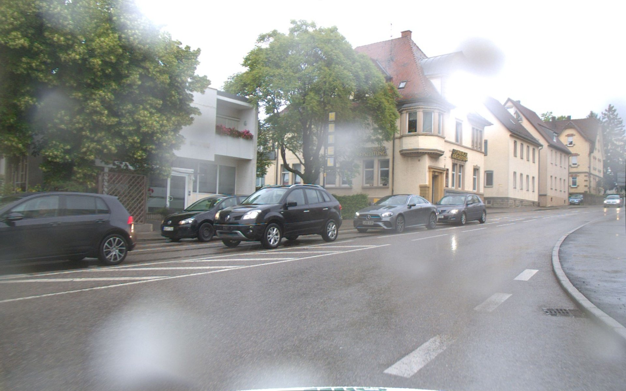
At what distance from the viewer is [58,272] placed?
30.1 ft

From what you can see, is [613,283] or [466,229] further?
[466,229]

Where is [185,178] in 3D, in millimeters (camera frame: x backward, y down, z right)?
(-29159, -739, -7368)

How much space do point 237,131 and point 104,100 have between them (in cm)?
1357

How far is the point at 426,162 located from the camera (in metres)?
38.4

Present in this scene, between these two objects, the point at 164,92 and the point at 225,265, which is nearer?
the point at 225,265

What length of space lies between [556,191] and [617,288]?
63428mm

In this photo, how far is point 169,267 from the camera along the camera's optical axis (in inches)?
387

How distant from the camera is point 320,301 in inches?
280

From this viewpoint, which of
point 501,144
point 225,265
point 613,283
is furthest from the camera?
point 501,144

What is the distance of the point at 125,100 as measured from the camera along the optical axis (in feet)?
63.2

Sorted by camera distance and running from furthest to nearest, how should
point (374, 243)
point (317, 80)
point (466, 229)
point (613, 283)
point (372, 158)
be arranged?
point (372, 158)
point (317, 80)
point (466, 229)
point (374, 243)
point (613, 283)

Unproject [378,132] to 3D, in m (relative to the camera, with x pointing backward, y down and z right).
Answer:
(-33.23, -3.62, 3.82)

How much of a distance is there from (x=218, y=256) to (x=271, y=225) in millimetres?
2617

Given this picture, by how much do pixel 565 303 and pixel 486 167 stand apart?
4849 centimetres

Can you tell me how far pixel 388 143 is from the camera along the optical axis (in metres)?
40.4

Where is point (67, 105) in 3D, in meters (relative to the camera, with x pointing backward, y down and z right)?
(-18.33, -2.88, -8.72)

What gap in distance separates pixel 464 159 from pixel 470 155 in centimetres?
145

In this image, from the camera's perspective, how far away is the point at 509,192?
5219 cm

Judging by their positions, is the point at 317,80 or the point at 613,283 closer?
the point at 613,283

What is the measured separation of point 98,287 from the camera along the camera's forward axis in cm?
772

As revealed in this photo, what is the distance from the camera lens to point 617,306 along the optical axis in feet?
21.8

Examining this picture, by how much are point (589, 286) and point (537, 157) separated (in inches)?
2207
